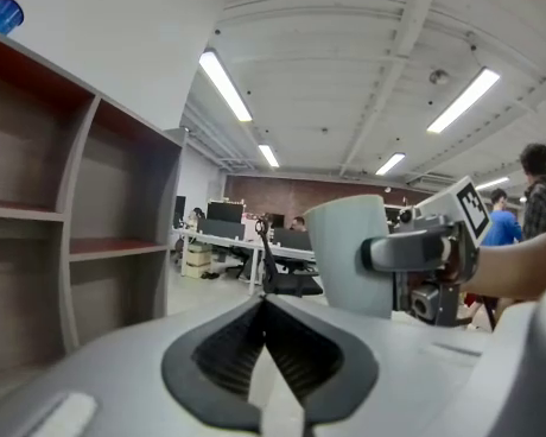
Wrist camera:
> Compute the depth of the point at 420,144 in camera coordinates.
~282.3 cm
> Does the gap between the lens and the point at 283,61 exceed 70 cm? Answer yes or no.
Yes
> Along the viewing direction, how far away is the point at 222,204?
~266.7 cm
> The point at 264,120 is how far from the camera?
~294.8 cm
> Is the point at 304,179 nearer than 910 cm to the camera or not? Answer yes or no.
Yes
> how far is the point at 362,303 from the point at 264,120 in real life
~335.7 cm
